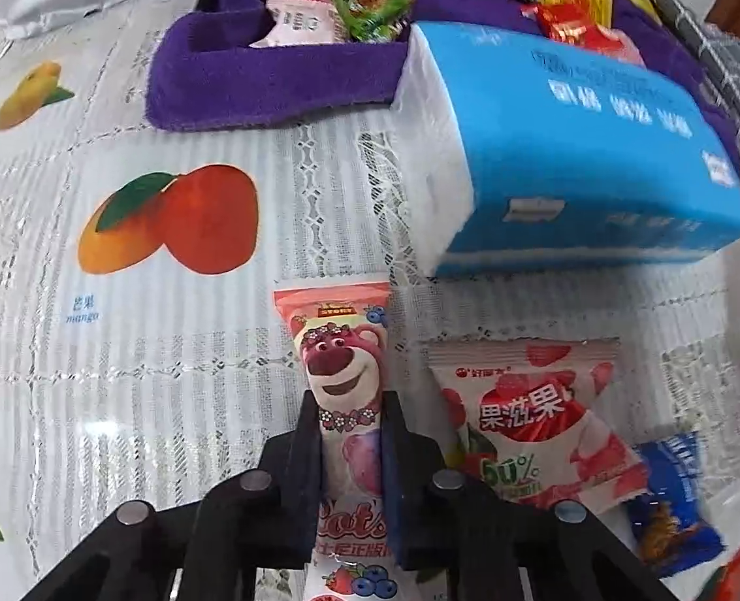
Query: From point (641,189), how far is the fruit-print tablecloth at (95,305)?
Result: around 20.0 cm
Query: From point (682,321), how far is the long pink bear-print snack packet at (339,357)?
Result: around 17.0 cm
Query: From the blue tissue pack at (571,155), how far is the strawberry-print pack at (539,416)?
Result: around 7.8 cm
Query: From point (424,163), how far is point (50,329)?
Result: around 16.0 cm
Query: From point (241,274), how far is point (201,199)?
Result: around 4.0 cm
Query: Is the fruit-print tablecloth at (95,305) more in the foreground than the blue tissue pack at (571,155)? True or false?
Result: false
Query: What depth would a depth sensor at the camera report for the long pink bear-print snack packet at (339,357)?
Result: around 10.9 cm
